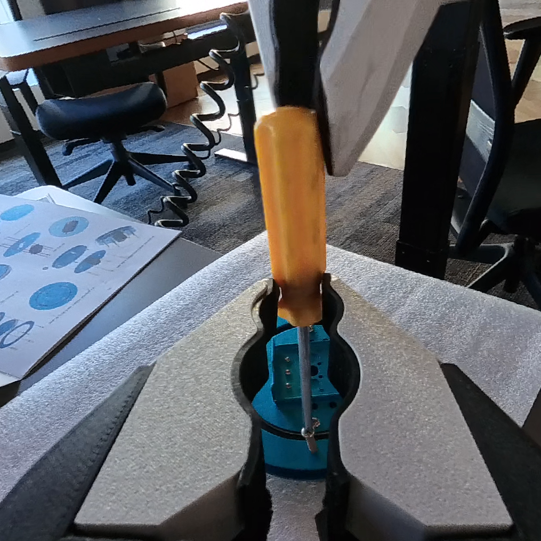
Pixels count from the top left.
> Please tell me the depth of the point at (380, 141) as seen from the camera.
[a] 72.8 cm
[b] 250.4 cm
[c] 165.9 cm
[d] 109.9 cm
[b] 250.4 cm
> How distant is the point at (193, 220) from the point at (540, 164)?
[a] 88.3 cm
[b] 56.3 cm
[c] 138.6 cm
[c] 138.6 cm
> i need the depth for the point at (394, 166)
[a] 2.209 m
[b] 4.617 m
[a] 2.209 m
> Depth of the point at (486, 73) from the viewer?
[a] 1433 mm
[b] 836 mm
[b] 836 mm
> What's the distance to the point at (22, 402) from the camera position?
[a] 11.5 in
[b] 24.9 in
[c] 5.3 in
[a] 11.5 in
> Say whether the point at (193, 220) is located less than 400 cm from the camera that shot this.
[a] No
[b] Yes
[b] Yes
